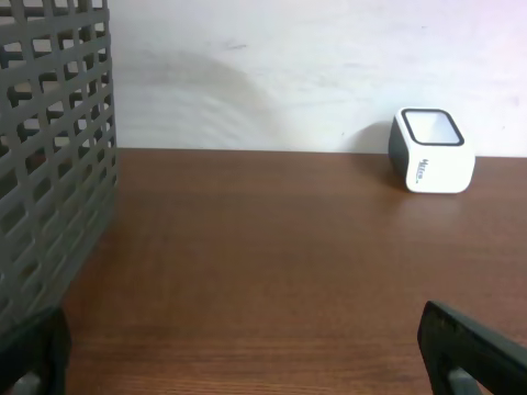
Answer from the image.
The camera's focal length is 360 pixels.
Lining up the fingers on the grey basket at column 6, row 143 means moving them 0.149 m left and 0.008 m up.
The axial distance from the jaws to the grey basket is 0.140 m.
